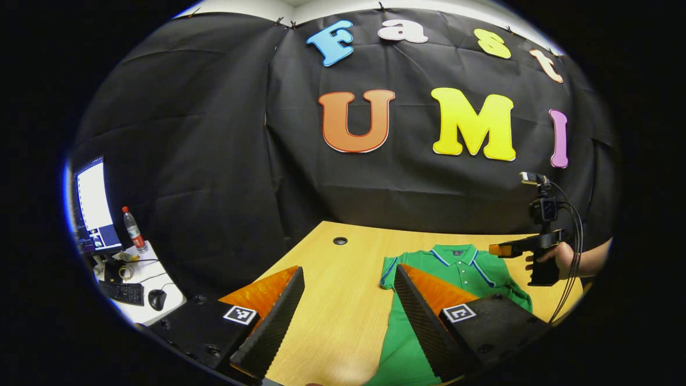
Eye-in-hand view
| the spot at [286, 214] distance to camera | 83.0 centimeters |
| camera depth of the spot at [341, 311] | 32.6 centimeters |
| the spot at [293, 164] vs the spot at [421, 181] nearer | The spot at [421, 181] |
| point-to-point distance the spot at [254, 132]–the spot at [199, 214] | 41.8 centimeters |
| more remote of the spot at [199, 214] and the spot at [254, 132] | The spot at [254, 132] |
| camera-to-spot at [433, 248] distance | 53.5 centimeters |
